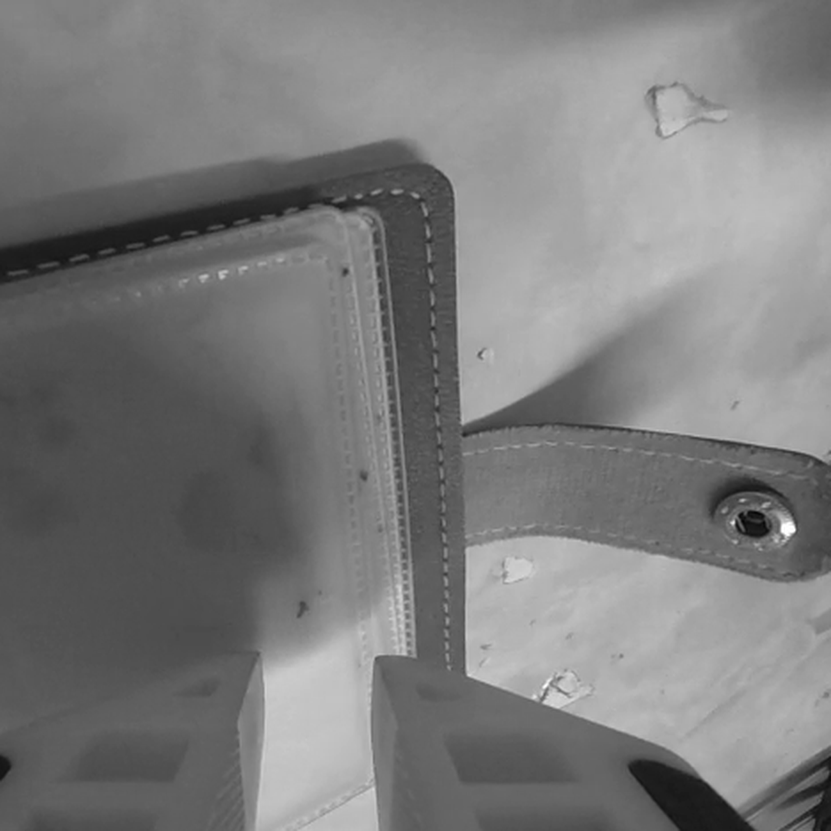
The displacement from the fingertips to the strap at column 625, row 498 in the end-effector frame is five centimetres right, one centimetre up and two centimetres forward.
